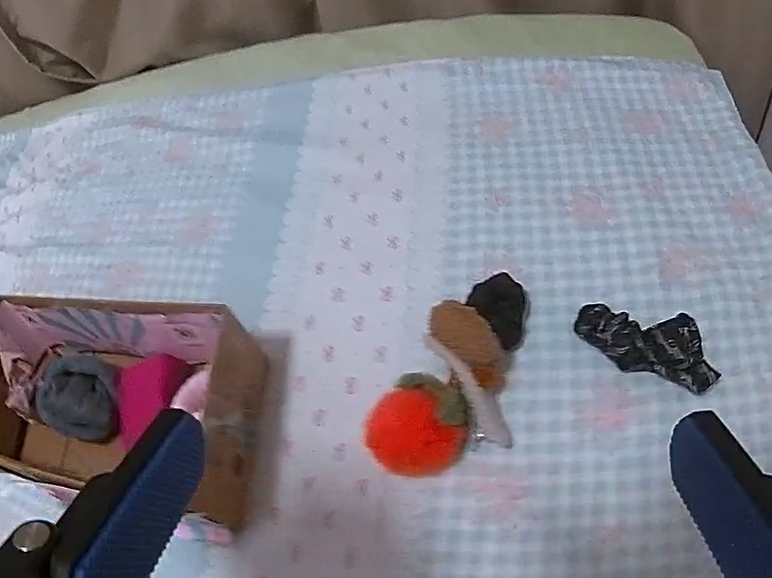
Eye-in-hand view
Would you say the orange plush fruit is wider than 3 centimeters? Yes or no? yes
